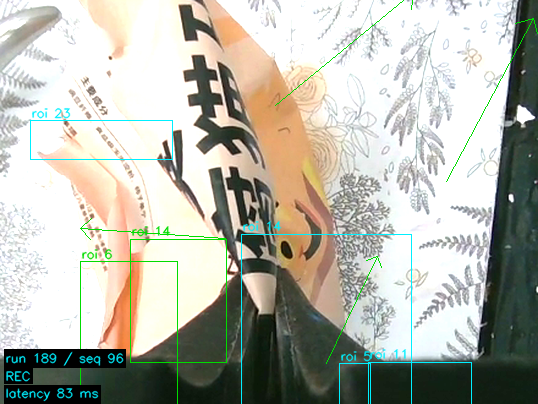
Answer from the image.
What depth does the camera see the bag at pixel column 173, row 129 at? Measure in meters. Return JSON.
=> {"answer_m": 0.12}
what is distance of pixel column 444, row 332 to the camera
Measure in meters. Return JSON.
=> {"answer_m": 0.26}
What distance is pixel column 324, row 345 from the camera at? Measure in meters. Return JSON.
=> {"answer_m": 0.08}
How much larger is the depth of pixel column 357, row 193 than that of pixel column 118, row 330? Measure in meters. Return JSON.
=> {"answer_m": 0.10}
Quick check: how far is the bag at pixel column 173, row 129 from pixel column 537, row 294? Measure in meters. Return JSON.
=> {"answer_m": 0.23}
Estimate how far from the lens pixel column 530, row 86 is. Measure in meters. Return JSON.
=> {"answer_m": 0.27}
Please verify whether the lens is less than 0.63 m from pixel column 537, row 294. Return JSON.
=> {"answer": true}
